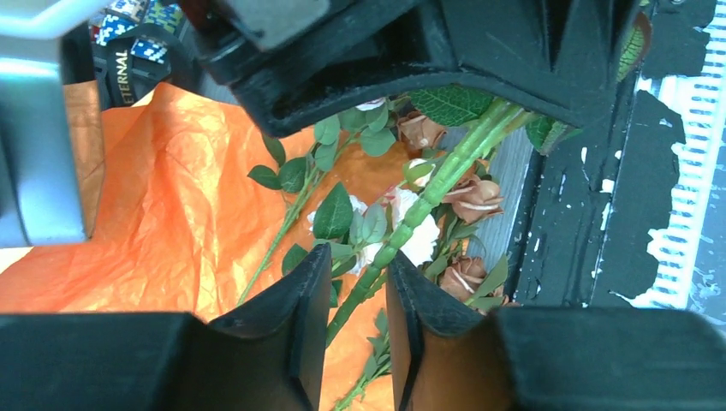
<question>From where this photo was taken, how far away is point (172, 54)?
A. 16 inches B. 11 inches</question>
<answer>A.</answer>
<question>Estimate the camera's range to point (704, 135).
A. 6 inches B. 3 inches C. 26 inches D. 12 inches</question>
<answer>D.</answer>
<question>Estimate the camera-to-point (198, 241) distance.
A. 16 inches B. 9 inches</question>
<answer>A.</answer>
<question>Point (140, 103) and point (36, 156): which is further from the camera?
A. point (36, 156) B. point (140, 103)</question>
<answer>B.</answer>
